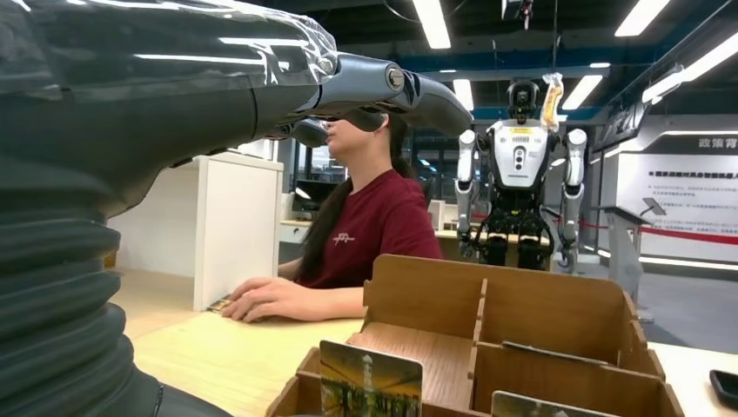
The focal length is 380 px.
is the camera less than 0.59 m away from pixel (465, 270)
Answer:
yep
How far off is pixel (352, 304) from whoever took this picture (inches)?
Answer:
I'd estimate 23.1 in.
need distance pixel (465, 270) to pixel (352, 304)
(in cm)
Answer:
Around 30.9 cm.
